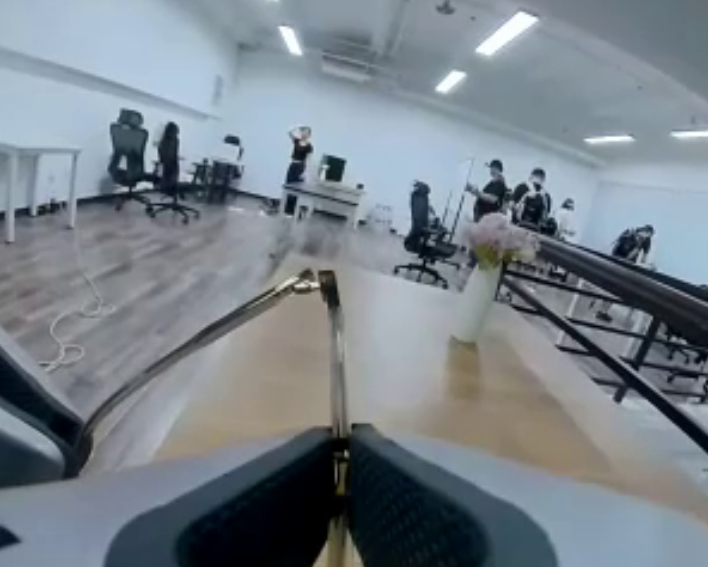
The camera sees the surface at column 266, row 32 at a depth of 15.9 feet.
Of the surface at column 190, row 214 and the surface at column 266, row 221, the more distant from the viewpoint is the surface at column 266, row 221.
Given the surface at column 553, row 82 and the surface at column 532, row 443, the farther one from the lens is the surface at column 553, row 82.
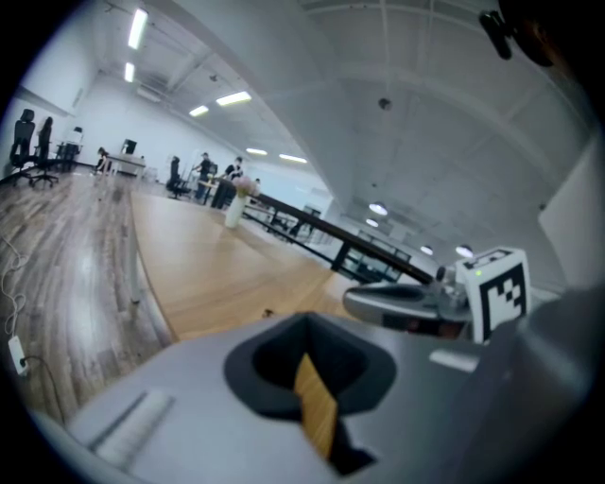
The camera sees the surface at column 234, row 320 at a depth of 0.7 feet.
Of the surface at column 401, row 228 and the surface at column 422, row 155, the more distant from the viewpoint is the surface at column 401, row 228.
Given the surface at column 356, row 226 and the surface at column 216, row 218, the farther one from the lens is the surface at column 356, row 226.
